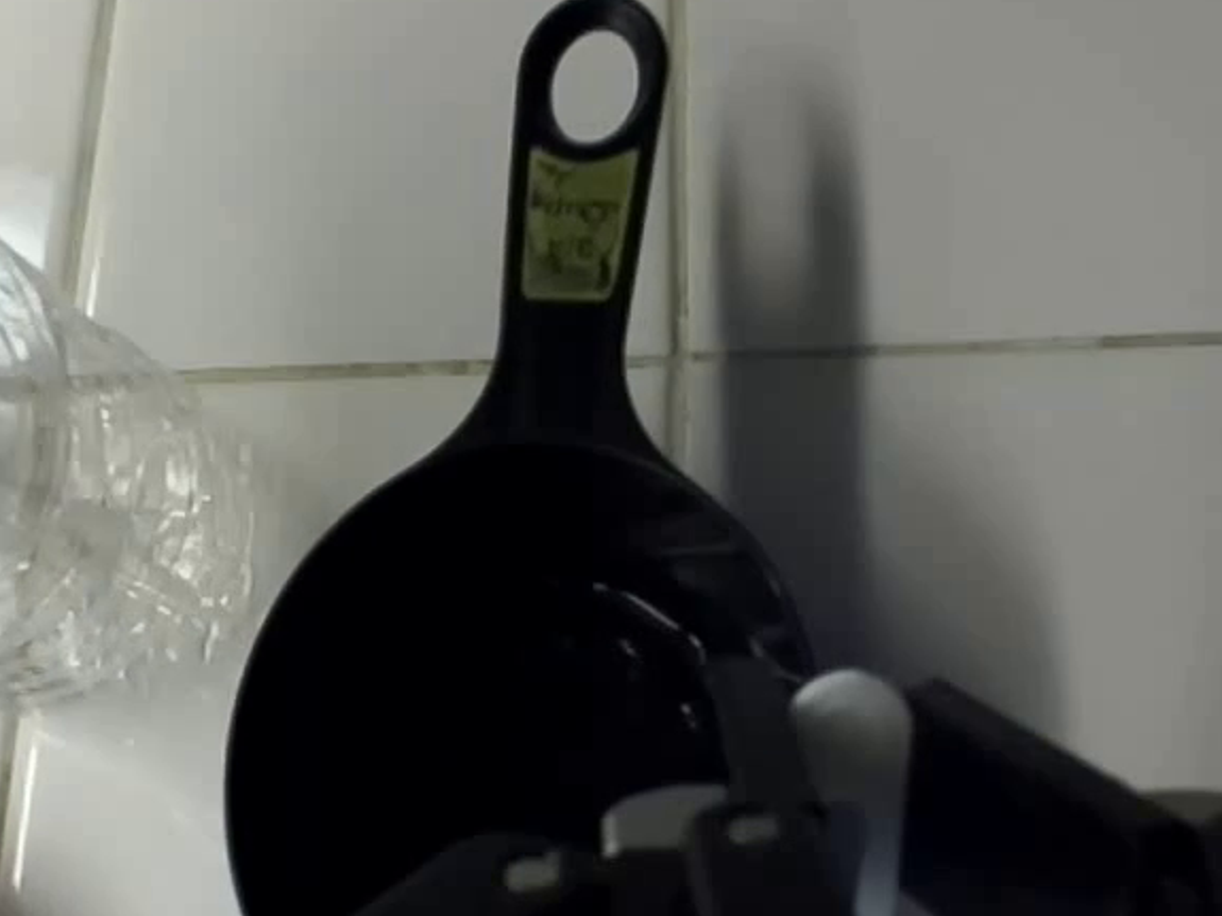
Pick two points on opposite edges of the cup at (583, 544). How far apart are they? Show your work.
Actual size ~ 6.3 cm
Edge pixels: (410, 466), (811, 647)
Size in pixels = sqrt((811 - 410)**2 + (647 - 466)**2) = 440 px
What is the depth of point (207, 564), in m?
0.266
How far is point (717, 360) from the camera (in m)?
0.268
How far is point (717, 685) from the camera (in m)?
0.156
